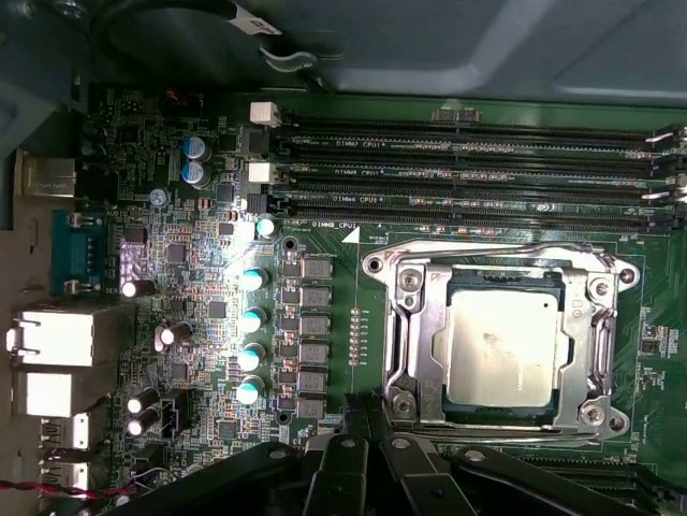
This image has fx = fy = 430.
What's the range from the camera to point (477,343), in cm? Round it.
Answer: 15
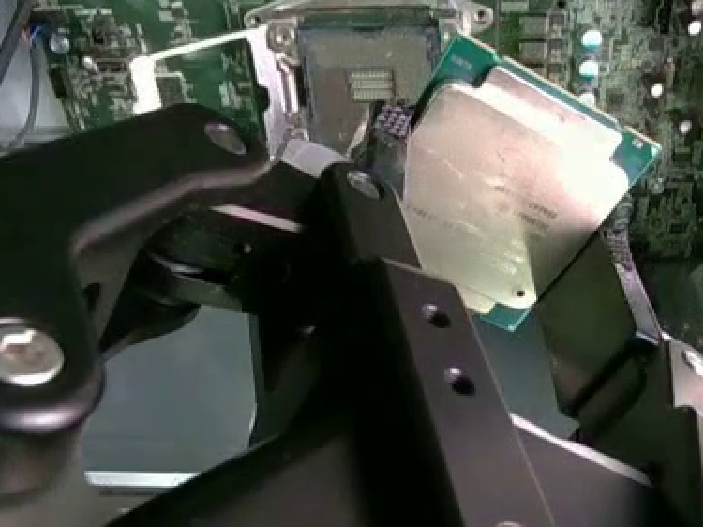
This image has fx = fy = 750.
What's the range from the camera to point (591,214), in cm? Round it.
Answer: 15
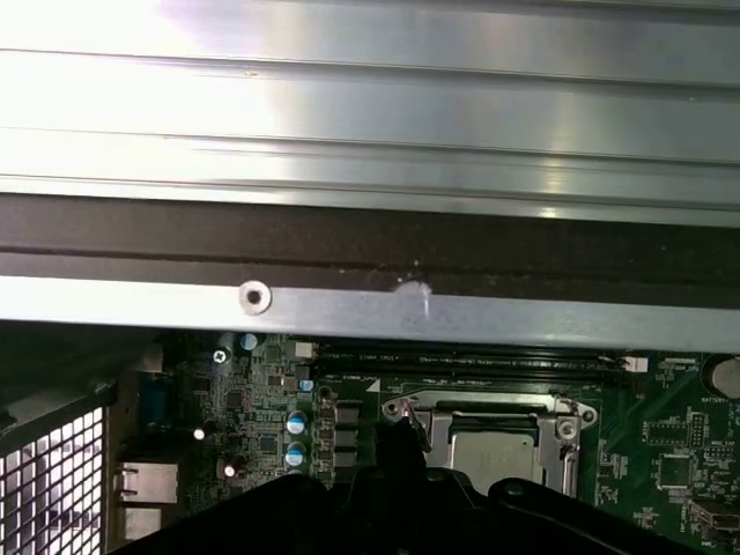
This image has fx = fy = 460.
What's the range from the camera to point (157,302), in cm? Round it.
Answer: 7
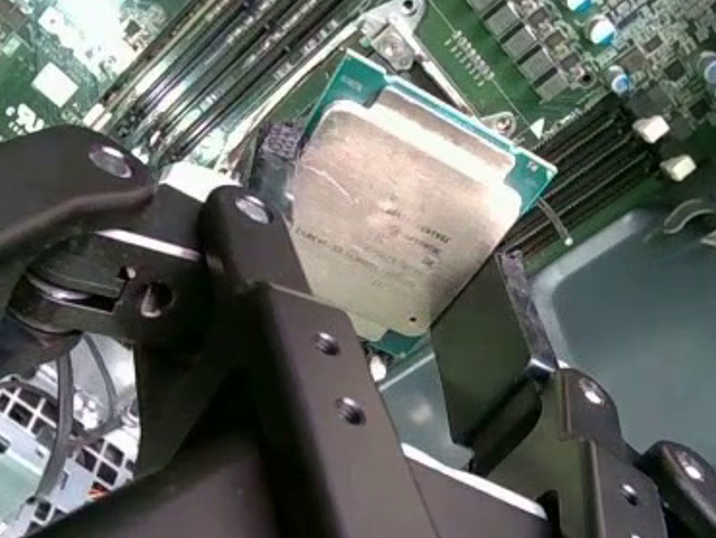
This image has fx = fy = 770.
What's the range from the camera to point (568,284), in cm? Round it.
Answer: 32
